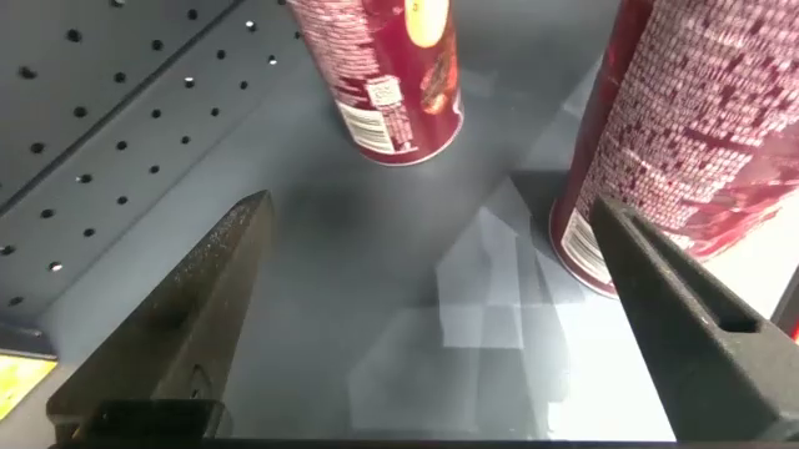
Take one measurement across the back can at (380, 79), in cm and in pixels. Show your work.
Physical size ≈ 6.1 cm
Edges: (327, 84), (459, 73)
Apparent size = sqrt((459 - 327)^2 + (84 - 73)^2) = 132 px
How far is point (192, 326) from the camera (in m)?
0.077
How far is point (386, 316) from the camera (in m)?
0.188
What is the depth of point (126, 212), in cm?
23.6
